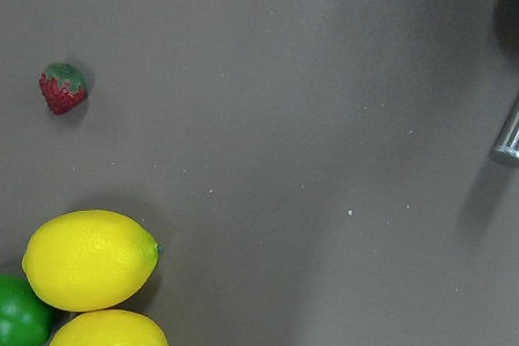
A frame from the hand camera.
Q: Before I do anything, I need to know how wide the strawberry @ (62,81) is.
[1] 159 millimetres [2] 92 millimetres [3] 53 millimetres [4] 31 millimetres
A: [4] 31 millimetres
